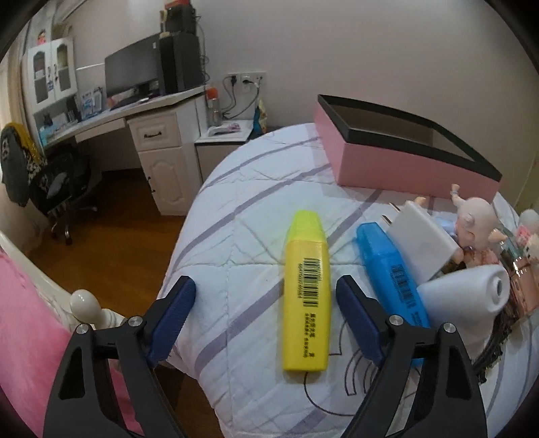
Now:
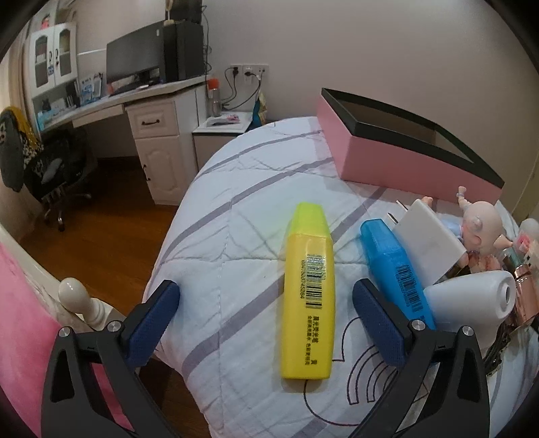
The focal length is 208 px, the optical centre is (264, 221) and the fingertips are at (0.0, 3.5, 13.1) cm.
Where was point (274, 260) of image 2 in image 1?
[275, 265]
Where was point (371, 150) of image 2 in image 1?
[365, 155]
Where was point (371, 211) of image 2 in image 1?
[367, 214]
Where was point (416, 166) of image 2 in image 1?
[411, 168]
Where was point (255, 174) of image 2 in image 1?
[256, 185]
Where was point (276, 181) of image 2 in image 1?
[276, 190]
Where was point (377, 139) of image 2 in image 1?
[371, 144]
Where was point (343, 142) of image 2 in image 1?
[339, 148]
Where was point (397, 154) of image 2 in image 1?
[392, 157]
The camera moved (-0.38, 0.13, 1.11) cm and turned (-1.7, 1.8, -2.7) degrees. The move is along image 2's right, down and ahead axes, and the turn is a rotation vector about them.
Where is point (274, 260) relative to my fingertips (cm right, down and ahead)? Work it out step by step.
Same point in image 1: (275, 265)
Lens distortion: small
Without the rotation = (275, 265) rotated by (1.7, -1.8, 2.7) degrees = (266, 259)
Shift in x = 266 - 274 = -8 px, too small to triangulate
Depth by eye ~ 11.5 cm
Right of the camera = (x - centre x) * depth / focal length = (274 - 264) * 11.5 / 208 = 0.6 cm
Down from the camera = (y - centre y) * depth / focal length = (260 - 221) * 11.5 / 208 = 2.2 cm
From the fingertips = (right, down, depth) - fingertips = (0.6, 2.2, 11.5) - (0.0, 3.5, 13.1) = (0.6, -1.3, -1.6) cm
Between the fingers? maybe
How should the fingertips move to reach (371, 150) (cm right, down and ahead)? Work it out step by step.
Same point in image 1: (365, 155)
Lens distortion: too large to triangulate
Depth by eye ~ 16.4 cm
Right of the camera ~ 9.8 cm
Down from the camera ~ -6.5 cm
From the fingertips = (right, down, depth) - fingertips = (9.8, -6.5, 16.4) - (0.0, 3.5, 13.1) = (9.8, -10.0, 3.3) cm
Between the fingers? no
